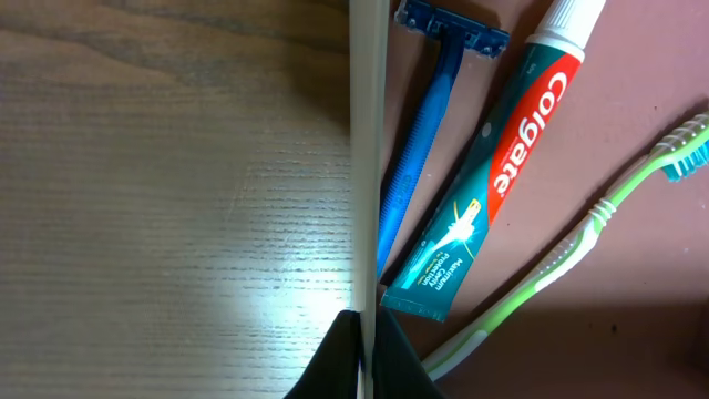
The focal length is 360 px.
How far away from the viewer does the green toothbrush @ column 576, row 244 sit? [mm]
170 millimeters

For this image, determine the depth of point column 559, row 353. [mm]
192 millimeters

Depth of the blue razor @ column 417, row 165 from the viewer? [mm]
147 millimeters

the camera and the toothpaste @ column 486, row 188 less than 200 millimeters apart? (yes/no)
yes

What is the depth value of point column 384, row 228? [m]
0.152 meters

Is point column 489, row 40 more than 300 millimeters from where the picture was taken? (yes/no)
no

